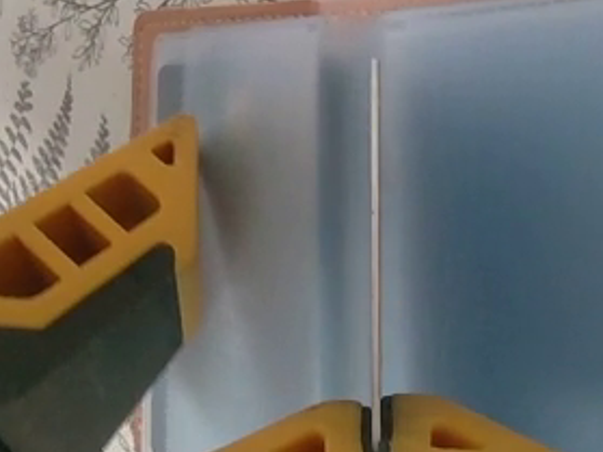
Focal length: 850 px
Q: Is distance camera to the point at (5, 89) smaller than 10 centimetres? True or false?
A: false
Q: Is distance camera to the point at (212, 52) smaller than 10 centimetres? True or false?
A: false
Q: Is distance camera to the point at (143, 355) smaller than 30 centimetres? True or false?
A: true
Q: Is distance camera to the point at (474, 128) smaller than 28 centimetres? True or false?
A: true
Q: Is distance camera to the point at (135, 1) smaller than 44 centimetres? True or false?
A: true
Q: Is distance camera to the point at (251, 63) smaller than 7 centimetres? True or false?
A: false
